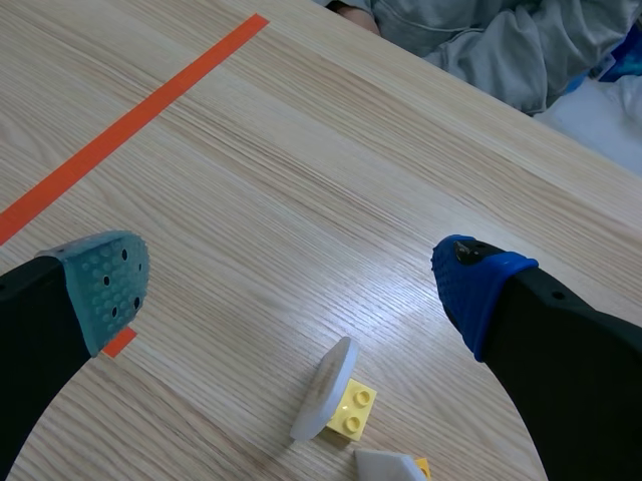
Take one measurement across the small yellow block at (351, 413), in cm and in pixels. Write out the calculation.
Physical span: about 3.1 cm
Endpoints: (341, 434), (366, 386)
Span in pixels = sqrt((366 - 341)^2 + (434 - 386)^2) = 54 px
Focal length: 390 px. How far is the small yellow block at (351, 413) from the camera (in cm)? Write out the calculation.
Depth = focal length * physical span / span in pixels = 390 * 3.1 / 54 = 22.4 cm
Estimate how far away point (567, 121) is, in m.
1.49
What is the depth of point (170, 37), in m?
0.38
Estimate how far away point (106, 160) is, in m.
0.31
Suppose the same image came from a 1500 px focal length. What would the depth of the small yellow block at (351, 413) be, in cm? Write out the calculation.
Depth = focal length * physical span / span in pixels = 1500 * 3.1 / 54 = 86.1 cm
